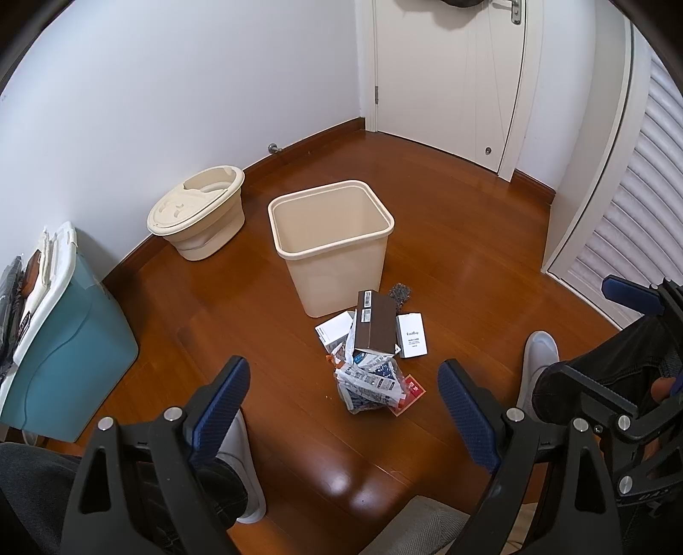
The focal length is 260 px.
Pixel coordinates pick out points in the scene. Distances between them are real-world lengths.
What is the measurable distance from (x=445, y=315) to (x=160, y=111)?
1166mm

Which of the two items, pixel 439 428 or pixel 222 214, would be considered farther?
pixel 222 214

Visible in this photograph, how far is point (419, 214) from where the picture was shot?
0.918 meters

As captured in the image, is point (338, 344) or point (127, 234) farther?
point (127, 234)

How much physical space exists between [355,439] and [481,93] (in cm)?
147.7

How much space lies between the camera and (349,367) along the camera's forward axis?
0.511 metres

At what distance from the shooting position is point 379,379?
0.485 m

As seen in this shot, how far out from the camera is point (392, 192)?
100.6 cm

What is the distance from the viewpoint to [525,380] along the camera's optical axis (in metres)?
0.510

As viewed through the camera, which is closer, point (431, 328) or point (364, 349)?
point (364, 349)

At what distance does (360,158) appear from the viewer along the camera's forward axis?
1210 millimetres

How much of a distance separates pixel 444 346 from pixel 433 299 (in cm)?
14.2

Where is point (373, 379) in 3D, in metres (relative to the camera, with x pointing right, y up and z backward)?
(0.064, -0.176, -0.484)

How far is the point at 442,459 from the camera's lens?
1.478ft

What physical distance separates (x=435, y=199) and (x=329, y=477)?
100.8 centimetres

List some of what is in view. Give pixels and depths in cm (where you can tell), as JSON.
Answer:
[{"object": "red packet", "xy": [412, 391], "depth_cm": 53.0}, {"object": "beige bin", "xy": [331, 239]}, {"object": "white box", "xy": [411, 335], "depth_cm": 56.0}, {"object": "brown box", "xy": [375, 322], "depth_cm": 55.2}]

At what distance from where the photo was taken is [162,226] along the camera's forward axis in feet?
2.212

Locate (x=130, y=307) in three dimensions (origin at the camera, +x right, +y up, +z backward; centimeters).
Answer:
(-77.3, -6.9, -73.3)
